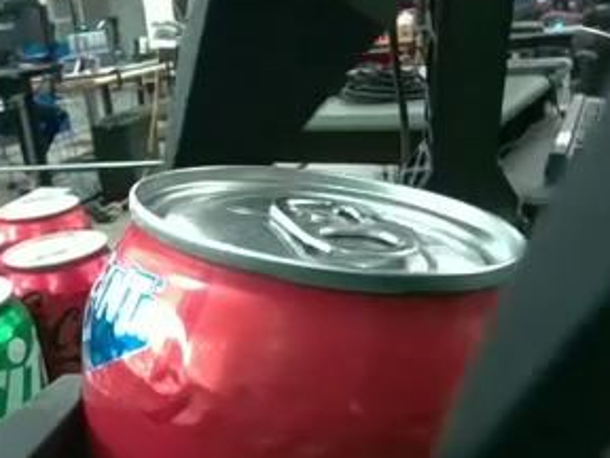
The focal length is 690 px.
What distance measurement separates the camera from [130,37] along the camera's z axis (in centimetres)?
504.7

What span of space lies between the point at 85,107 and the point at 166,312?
15.017ft

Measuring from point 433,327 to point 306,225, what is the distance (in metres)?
0.023

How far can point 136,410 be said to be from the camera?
7.8 centimetres

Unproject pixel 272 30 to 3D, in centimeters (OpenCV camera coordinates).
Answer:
(-0.6, -3.5, 12.6)

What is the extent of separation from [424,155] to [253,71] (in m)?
0.328

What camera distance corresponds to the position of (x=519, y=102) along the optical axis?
2.990ft

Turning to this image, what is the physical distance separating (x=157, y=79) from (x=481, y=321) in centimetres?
493.9

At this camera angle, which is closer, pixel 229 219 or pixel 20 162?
pixel 229 219

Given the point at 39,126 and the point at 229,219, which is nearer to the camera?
the point at 229,219

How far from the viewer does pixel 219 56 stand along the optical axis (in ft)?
0.399

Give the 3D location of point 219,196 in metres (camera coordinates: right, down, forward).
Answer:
(-0.012, -0.005, 0.097)

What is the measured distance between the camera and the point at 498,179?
43.9 centimetres

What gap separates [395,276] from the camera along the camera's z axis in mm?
74

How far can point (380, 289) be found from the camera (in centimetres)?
7.4

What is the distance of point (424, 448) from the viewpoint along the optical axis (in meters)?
0.074
